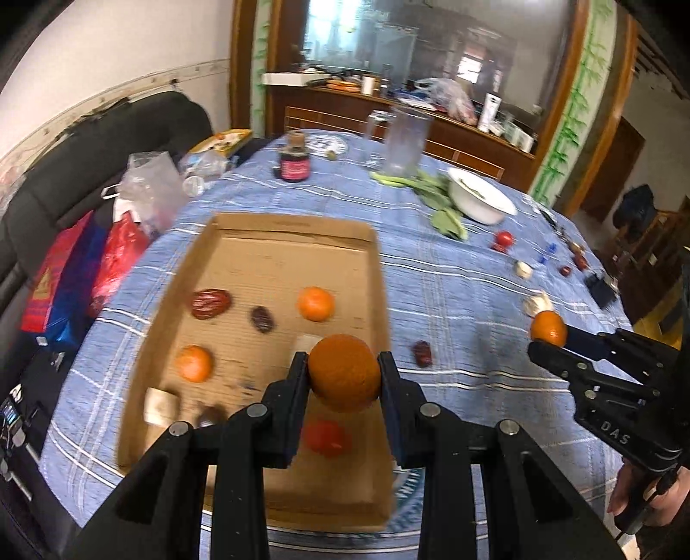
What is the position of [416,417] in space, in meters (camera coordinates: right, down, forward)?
(0.023, 0.040, 0.075)

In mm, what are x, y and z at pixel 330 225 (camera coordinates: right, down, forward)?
(-15, -77, 309)

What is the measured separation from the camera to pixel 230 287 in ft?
0.88

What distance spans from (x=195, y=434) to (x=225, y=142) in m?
1.26

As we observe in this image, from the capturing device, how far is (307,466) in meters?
0.17

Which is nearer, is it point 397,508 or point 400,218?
point 397,508

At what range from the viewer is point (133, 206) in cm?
55.0

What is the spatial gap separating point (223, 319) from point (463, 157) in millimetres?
1014

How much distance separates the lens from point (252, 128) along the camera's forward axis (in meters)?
1.28

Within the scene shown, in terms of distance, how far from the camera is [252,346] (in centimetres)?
22.9

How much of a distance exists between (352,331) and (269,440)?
191 millimetres

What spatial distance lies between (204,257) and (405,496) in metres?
0.32

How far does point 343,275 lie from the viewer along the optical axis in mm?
303

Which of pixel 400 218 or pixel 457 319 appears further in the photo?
pixel 400 218

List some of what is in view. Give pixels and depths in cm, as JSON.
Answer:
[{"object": "smaller dark date", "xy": [262, 318], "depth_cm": 23.3}, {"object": "red tomato", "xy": [326, 437], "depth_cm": 16.6}, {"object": "shallow cardboard tray", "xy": [276, 224], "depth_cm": 30.8}, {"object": "large wrinkled red date", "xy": [210, 303], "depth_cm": 23.0}, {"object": "orange", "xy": [343, 372], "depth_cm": 9.9}]

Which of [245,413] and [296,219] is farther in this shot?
[296,219]

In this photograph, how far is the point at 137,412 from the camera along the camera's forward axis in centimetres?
15.1

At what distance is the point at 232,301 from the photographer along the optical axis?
0.847 ft
